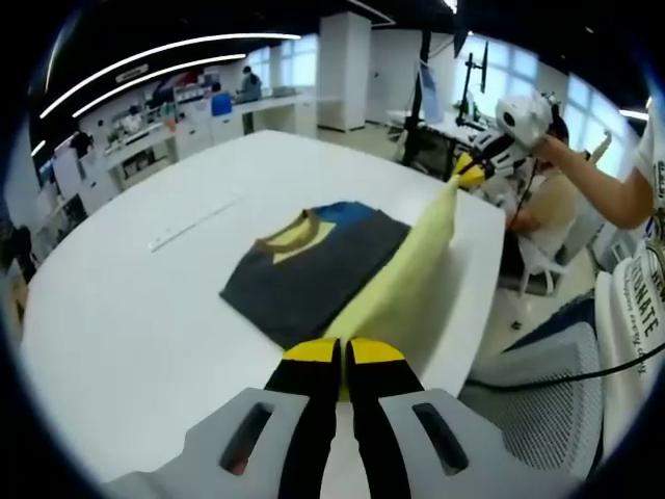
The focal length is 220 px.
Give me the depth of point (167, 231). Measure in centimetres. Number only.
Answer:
39.8
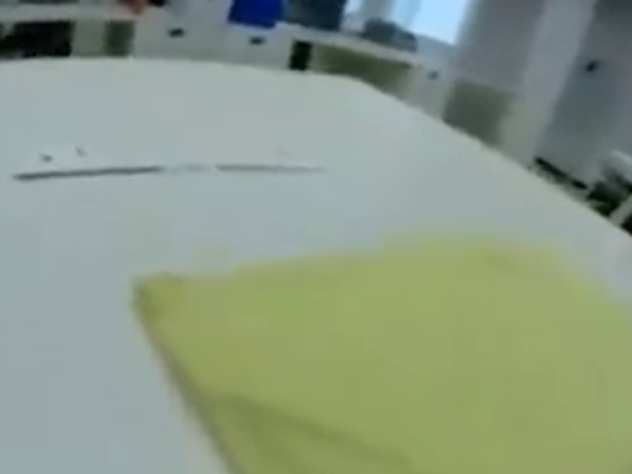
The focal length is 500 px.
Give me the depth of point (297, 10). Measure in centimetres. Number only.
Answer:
440.5
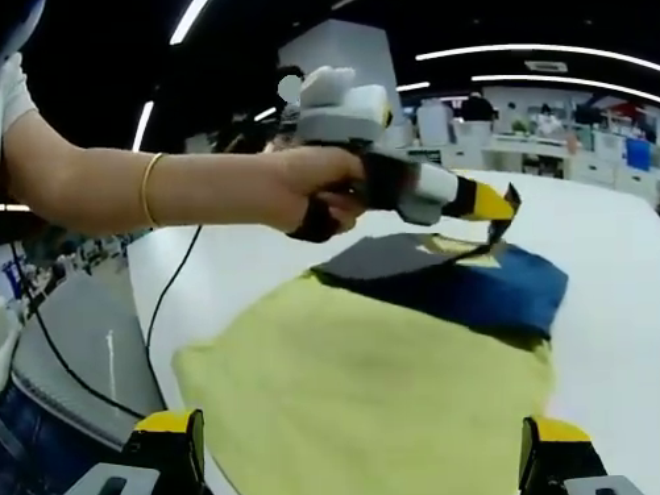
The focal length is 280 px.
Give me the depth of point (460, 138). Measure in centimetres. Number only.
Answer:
226.2
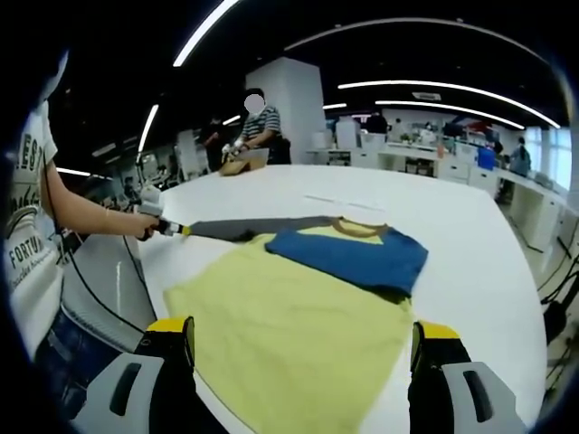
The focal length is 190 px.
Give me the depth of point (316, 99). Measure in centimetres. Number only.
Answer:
301.1
